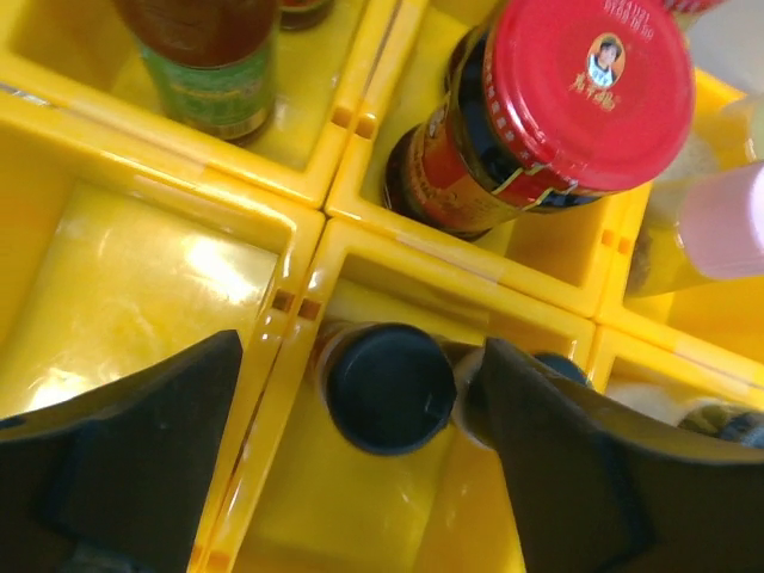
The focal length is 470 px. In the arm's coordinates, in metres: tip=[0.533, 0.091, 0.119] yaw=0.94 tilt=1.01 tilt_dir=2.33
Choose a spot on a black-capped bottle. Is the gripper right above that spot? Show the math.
Black-capped bottle: at (388, 388)
Where the gripper would land: (361, 345)
Gap right in the image ~ 0.006 m
Gap up in the image ~ -0.013 m
Image right, in the arm's axes = (cos(yaw), sin(yaw)) = (cos(0.94), sin(0.94)) = (0.590, 0.808)
Image up, in the arm's axes = (-sin(yaw), cos(yaw)) = (-0.808, 0.590)
Move = gap right * image right + gap up * image up = 0.006 * (0.590, 0.808) + (-0.013) * (-0.808, 0.590) = (0.014, -0.003) m
Goal = tip + move = (0.533, 0.091) + (0.014, -0.003) = (0.547, 0.088) m
Distance to move = sqrt(0.014**2 + (-0.003)**2) = 0.014 m
Lined up (within 0.02 m)? 0.014 < 0.02, so yes
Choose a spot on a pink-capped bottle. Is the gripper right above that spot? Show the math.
Pink-capped bottle: at (716, 227)
Where the gripper would land: (361, 345)
Gap right in the image ~ 0.148 m
Gap up in the image ~ 0.050 m
Image right, in the arm's axes = (cos(yaw), sin(yaw)) = (cos(0.94), sin(0.94)) = (0.590, 0.808)
Image up, in the arm's axes = (-sin(yaw), cos(yaw)) = (-0.808, 0.590)
Move = gap right * image right + gap up * image up = 0.148 * (0.590, 0.808) + 0.050 * (-0.808, 0.590) = (0.047, 0.149) m
Goal = tip + move = (0.533, 0.091) + (0.047, 0.149) = (0.580, 0.240) m
Distance to move = sqrt(0.047**2 + 0.149**2) = 0.156 m
Lined up (within 0.02 m)? 0.156 >= 0.02, so no
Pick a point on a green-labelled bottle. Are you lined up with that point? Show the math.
Green-labelled bottle: at (209, 60)
Where the gripper would land: (361, 345)
Gap right in the image ~ -0.052 m
Gap up in the image ~ 0.091 m
Image right, in the arm's axes = (cos(yaw), sin(yaw)) = (cos(0.94), sin(0.94)) = (0.590, 0.808)
Image up, in the arm's axes = (-sin(yaw), cos(yaw)) = (-0.808, 0.590)
Move = gap right * image right + gap up * image up = -0.052 * (0.590, 0.808) + 0.091 * (-0.808, 0.590) = (-0.104, 0.012) m
Goal = tip + move = (0.533, 0.091) + (-0.104, 0.012) = (0.429, 0.103) m
Distance to move = sqrt((-0.104)**2 + 0.012**2) = 0.105 m
Lined up (within 0.02 m)? 0.105 >= 0.02, so no
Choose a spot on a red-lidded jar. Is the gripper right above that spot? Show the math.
Red-lidded jar: at (585, 90)
Where the gripper would land: (361, 345)
Gap right in the image ~ 0.051 m
Gap up in the image ~ 0.071 m
Image right, in the arm's axes = (cos(yaw), sin(yaw)) = (cos(0.94), sin(0.94)) = (0.590, 0.808)
Image up, in the arm's axes = (-sin(yaw), cos(yaw)) = (-0.808, 0.590)
Move = gap right * image right + gap up * image up = 0.051 * (0.590, 0.808) + 0.071 * (-0.808, 0.590) = (-0.027, 0.083) m
Goal = tip + move = (0.533, 0.091) + (-0.027, 0.083) = (0.506, 0.174) m
Distance to move = sqrt((-0.027)**2 + 0.083**2) = 0.087 m
Lined up (within 0.02 m)? 0.087 >= 0.02, so no
